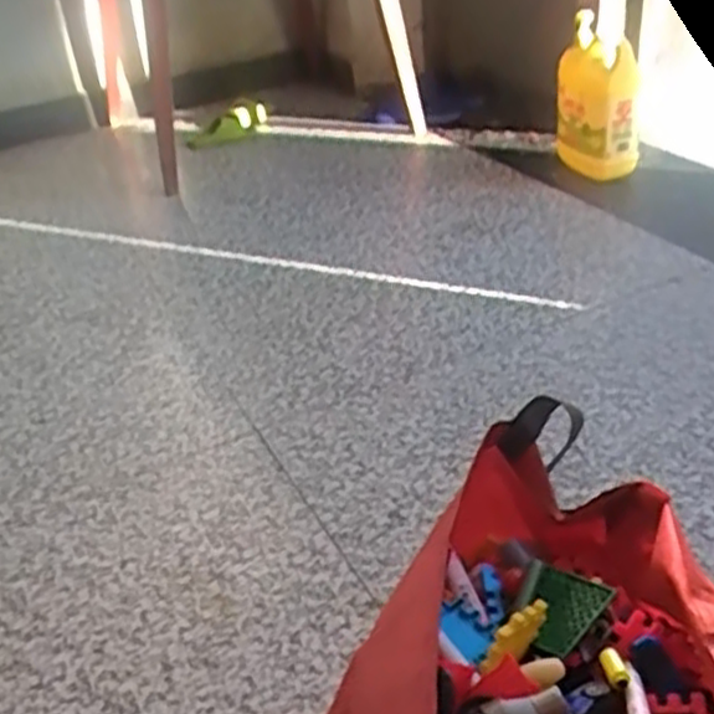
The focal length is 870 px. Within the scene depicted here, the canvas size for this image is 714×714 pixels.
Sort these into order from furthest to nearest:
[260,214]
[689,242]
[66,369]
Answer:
[260,214], [689,242], [66,369]

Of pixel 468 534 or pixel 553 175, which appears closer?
pixel 468 534

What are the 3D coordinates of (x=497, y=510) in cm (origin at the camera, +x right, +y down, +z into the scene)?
(11.3, 12.4, 70.1)

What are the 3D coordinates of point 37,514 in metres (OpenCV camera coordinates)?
(-0.384, 0.190, 1.049)

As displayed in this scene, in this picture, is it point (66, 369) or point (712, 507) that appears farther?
point (66, 369)

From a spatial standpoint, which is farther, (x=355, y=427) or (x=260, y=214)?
(x=260, y=214)

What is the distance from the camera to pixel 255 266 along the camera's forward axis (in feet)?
5.048

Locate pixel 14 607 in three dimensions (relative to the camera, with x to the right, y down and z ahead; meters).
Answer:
(-0.366, 0.268, 0.931)

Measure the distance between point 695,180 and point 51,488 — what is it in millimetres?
1317

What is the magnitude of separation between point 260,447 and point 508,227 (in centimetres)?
68.8

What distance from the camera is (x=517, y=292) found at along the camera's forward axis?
138.2 cm

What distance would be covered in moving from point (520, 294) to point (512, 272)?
7.5 cm

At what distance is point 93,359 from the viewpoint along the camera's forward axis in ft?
4.374

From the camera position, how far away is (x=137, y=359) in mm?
1312

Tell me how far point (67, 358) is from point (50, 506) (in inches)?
13.57

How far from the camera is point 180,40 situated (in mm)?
1890

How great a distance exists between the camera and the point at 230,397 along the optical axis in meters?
1.213

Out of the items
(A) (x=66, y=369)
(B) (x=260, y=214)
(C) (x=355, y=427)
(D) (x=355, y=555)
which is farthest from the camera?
(B) (x=260, y=214)

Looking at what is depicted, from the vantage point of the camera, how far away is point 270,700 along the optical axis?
79.6 centimetres

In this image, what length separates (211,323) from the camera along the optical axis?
1375 mm

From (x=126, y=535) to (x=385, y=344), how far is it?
47.2cm

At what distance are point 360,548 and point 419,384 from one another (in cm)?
30.7

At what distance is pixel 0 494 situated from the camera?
1093 mm
